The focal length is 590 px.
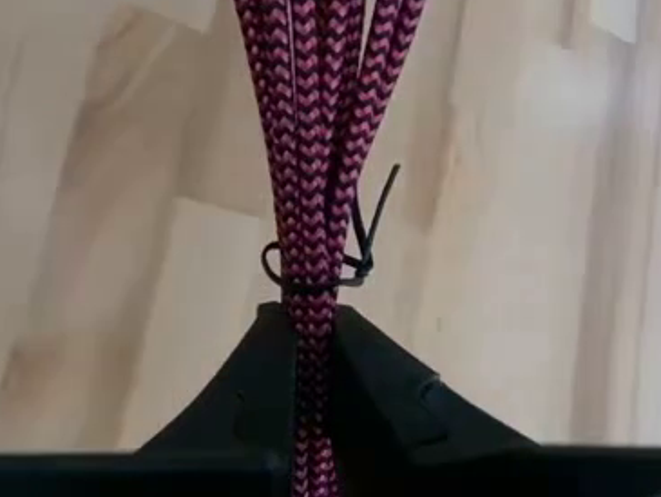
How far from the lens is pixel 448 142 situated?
0.331m

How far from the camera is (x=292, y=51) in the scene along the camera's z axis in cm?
8.7

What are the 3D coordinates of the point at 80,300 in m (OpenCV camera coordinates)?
(-0.105, 0.022, 0.235)

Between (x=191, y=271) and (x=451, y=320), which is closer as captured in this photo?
(x=191, y=271)

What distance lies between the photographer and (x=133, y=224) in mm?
247

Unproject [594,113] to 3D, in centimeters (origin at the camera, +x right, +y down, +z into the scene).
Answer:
(16.4, -8.5, 38.7)

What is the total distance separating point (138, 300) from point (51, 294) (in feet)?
0.118

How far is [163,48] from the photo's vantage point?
0.849ft

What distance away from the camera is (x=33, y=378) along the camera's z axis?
0.736 feet

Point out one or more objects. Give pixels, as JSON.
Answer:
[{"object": "thin black tie", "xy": [359, 274]}]

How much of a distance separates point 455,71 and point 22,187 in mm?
237

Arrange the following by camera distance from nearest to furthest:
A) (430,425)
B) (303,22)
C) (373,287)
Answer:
1. (430,425)
2. (303,22)
3. (373,287)

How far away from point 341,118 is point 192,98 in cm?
19.0

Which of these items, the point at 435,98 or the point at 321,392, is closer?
the point at 321,392

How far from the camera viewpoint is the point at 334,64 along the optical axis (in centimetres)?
8.9

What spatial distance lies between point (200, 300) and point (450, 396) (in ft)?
0.656

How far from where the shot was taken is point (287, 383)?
7.4 cm

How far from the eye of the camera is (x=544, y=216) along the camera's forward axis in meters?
0.360
